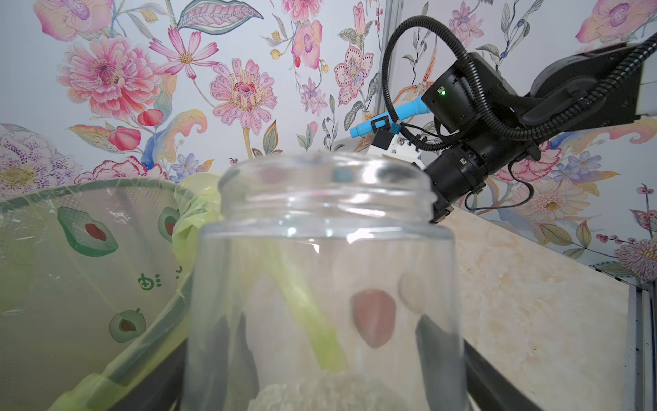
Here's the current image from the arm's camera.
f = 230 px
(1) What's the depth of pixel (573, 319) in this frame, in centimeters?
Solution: 40.4 centimeters
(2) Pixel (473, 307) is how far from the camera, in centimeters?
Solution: 42.1 centimeters
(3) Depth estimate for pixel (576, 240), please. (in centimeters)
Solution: 55.8 centimeters
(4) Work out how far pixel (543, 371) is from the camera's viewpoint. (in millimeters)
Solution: 342 millimeters
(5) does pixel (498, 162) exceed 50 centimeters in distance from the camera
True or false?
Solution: False
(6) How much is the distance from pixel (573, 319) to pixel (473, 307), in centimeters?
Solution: 16.7 centimeters
